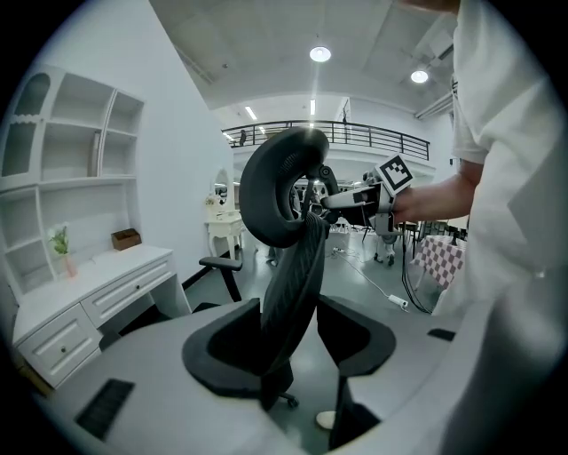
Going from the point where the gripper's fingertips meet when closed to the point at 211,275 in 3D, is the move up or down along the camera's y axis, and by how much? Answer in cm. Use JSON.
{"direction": "down", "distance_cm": 67.0}

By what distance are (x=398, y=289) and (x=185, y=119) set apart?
3.435 metres

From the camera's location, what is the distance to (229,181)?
2428mm

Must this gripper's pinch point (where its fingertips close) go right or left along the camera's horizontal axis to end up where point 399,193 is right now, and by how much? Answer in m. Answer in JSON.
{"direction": "right", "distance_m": 0.211}

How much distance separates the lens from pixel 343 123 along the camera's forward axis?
12.004 feet

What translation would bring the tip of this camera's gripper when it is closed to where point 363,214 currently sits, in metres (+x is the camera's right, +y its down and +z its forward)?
(0.165, -0.082, 0.160)

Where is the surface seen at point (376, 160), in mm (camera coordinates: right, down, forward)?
(3103, -2285, 3737)

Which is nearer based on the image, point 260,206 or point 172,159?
point 260,206

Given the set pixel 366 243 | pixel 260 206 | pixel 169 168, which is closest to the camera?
pixel 260 206

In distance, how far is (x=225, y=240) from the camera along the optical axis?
93.00 inches

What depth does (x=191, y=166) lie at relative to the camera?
1.395 metres

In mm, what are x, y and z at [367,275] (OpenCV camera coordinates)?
(1291, 754, 1831)

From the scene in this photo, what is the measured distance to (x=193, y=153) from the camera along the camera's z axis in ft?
4.492

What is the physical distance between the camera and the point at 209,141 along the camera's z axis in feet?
5.509

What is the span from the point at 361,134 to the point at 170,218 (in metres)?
5.456

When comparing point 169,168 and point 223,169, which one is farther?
point 223,169

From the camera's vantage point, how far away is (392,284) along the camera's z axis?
1.519 m

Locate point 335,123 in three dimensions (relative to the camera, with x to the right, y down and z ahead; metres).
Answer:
(1.670, -3.511, 3.658)

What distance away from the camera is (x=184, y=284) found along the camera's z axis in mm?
1376

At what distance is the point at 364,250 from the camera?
2.856 metres

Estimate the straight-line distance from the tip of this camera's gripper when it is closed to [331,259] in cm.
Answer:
259.3

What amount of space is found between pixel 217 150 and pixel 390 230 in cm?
253.9

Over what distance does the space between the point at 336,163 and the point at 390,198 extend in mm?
5075

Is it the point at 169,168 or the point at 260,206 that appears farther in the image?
the point at 169,168

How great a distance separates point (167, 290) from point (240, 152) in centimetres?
465.6

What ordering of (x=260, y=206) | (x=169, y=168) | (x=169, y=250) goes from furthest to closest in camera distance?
(x=169, y=168) > (x=169, y=250) > (x=260, y=206)

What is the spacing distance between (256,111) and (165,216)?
6986mm
